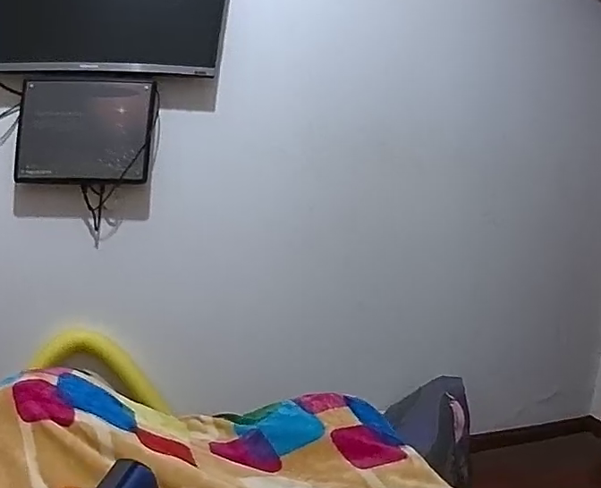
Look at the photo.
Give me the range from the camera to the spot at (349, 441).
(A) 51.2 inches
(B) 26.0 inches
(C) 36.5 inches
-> (C) 36.5 inches
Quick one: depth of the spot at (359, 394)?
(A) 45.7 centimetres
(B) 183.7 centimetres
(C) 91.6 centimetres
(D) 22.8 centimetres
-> (B) 183.7 centimetres
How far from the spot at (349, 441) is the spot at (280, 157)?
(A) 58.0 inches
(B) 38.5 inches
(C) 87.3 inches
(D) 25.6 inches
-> (B) 38.5 inches
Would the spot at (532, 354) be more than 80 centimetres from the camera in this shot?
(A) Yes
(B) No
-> (A) Yes
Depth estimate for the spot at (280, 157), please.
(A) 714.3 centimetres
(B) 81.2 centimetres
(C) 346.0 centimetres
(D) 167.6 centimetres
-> (D) 167.6 centimetres
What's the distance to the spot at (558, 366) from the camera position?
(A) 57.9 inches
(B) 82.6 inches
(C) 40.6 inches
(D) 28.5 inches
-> (B) 82.6 inches
